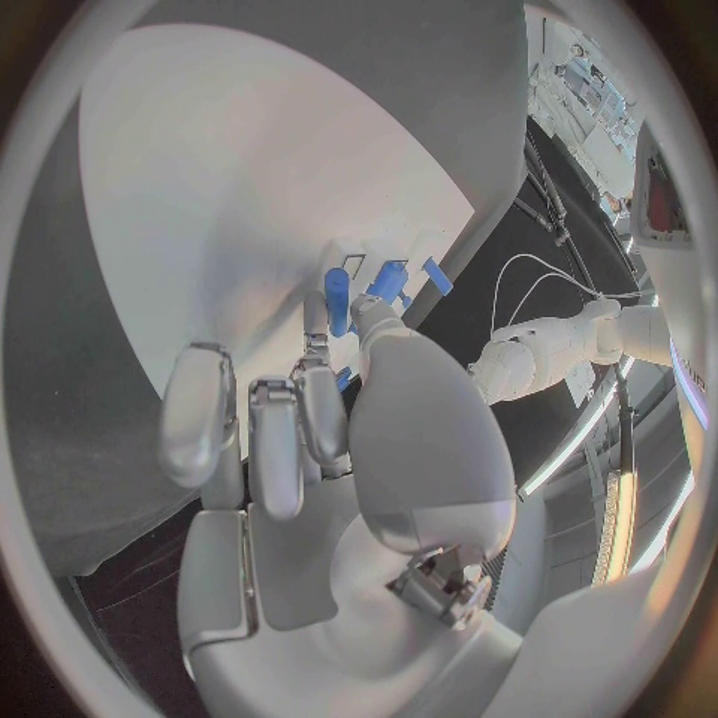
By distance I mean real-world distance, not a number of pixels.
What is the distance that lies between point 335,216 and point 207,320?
79 mm

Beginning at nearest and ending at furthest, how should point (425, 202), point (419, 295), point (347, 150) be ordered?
1. point (347, 150)
2. point (425, 202)
3. point (419, 295)

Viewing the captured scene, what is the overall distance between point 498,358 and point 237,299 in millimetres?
382

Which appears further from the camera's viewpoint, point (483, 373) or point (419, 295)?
point (419, 295)

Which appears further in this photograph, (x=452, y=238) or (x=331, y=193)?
(x=452, y=238)

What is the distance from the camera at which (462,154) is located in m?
0.125

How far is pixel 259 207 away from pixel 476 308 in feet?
2.551

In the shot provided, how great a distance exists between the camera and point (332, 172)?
7.7cm

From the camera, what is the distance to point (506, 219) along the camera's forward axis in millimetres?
502

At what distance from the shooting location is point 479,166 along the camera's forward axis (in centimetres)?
15.8

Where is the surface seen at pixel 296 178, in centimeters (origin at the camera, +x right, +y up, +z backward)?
(-2.2, 5.9, -6.8)

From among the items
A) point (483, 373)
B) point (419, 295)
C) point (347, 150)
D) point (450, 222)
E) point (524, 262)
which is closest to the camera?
point (347, 150)

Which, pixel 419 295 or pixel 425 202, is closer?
pixel 425 202

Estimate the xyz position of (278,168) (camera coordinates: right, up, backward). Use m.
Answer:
(-0.027, 0.057, -0.060)

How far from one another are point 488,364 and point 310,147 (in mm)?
375

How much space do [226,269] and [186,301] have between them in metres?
0.021

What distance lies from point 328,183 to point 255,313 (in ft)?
0.222

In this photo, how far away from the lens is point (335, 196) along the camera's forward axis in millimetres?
88

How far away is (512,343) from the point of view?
11.54 inches

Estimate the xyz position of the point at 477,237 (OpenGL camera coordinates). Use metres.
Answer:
(0.316, 0.244, -0.413)

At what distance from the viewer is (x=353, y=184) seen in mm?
89

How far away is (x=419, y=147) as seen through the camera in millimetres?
95

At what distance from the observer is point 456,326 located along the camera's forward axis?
0.717m
